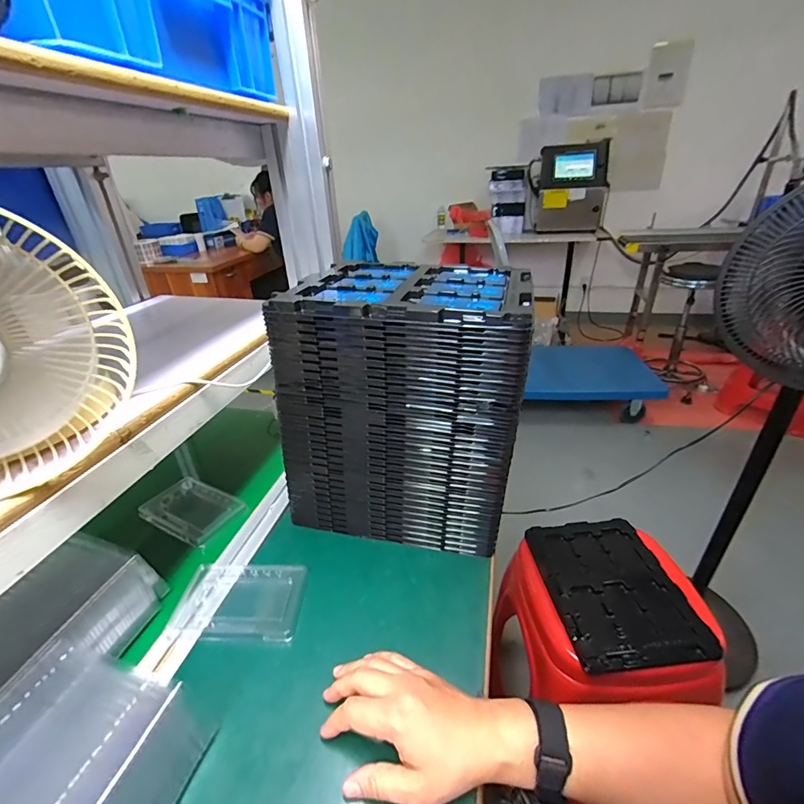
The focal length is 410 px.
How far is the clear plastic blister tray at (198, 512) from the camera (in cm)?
58.4
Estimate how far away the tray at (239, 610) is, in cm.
45.8
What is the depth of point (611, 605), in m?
0.727
